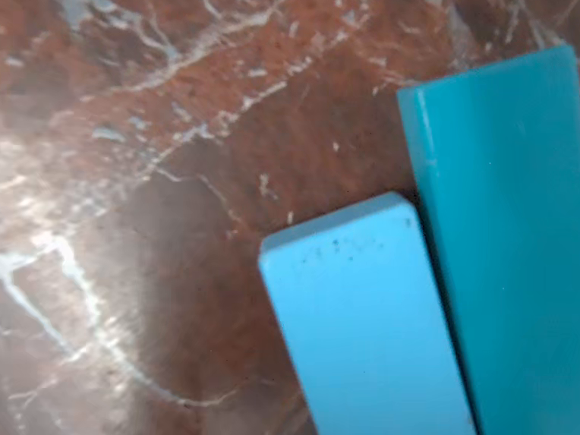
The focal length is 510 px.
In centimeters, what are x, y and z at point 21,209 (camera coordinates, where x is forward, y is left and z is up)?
(10.2, 4.8, 0.2)

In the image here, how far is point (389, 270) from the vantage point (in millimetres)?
90

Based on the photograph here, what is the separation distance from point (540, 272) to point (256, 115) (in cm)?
6.0

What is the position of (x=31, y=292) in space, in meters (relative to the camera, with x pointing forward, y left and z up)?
(0.105, 0.048, -0.013)

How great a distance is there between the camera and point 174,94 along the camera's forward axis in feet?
0.323

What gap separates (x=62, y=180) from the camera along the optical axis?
10.1 centimetres

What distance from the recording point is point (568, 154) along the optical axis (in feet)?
0.279

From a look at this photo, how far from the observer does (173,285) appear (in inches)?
4.14

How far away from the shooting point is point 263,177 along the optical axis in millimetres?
101

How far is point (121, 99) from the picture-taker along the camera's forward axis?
0.324 ft

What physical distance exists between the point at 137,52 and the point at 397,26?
4.8 centimetres

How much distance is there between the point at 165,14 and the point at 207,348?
0.060m

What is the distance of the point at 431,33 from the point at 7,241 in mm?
88

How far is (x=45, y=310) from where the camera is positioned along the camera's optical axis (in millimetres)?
106

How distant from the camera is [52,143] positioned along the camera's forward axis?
0.100 metres

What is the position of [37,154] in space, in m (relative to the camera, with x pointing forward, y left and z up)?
(0.100, 0.045, 0.011)

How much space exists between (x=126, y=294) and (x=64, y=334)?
0.014m

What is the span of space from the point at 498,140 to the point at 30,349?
0.313 feet
